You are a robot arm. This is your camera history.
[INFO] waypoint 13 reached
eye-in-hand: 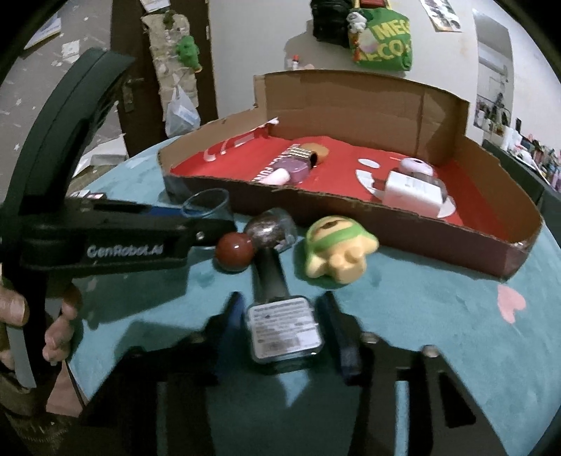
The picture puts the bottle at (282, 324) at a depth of 9 cm.
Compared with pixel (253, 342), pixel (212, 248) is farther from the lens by 7 cm.
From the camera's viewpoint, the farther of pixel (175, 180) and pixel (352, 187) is pixel (352, 187).
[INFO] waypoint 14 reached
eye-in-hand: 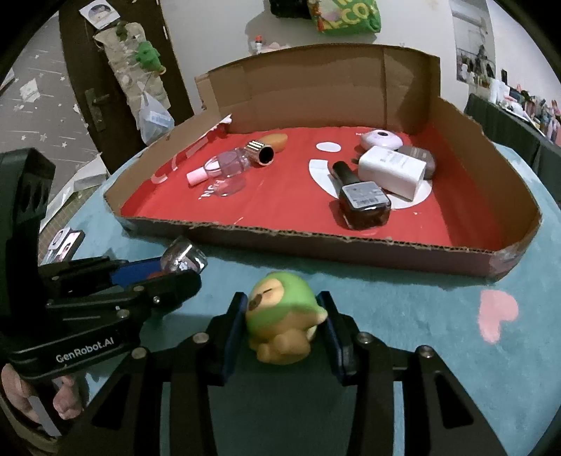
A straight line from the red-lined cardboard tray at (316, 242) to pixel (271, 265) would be 5 cm long.
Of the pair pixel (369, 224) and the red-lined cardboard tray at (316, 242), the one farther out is pixel (369, 224).
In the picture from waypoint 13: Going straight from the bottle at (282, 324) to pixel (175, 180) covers 17 cm.
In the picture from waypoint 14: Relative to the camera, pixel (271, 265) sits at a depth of 15 cm.
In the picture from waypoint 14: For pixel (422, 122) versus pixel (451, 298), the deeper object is pixel (422, 122).
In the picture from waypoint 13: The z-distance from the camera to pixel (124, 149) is 75 cm.
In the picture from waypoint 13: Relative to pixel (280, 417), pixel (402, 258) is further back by 7 cm.
